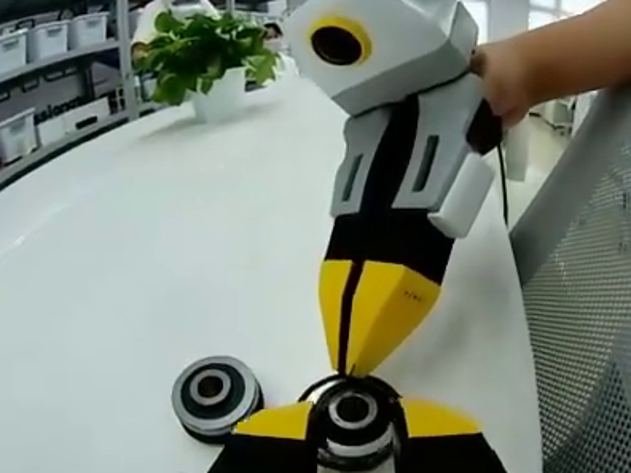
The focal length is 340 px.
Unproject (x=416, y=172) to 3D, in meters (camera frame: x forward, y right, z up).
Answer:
(0.126, 0.039, 0.025)

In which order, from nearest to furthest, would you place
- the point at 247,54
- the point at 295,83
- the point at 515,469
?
the point at 515,469 < the point at 247,54 < the point at 295,83

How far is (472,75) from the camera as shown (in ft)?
0.390

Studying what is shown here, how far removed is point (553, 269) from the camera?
0.202 m

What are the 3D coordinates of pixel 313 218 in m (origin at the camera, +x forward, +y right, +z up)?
(0.302, -0.002, 0.016)

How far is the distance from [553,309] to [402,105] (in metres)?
0.171

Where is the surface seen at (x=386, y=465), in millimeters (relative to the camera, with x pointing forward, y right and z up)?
(115, 26, -96)

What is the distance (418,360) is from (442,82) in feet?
0.451

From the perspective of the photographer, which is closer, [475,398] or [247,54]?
[475,398]

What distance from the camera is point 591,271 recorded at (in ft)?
0.538

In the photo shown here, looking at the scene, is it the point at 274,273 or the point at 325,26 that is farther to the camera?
the point at 274,273

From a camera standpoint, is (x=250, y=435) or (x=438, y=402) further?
(x=438, y=402)

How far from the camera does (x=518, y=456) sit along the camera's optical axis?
10.4 centimetres

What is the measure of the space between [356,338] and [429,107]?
10.1 centimetres

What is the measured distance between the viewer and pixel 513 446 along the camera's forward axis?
4.28 inches

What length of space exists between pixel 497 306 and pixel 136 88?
2.758m

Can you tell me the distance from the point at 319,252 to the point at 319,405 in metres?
0.142

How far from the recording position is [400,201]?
12.8cm

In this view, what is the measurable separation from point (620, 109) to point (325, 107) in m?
0.714

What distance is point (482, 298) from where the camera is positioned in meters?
0.195

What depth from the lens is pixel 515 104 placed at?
0.556ft

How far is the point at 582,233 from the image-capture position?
7.27 inches

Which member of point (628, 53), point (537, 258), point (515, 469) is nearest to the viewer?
point (515, 469)
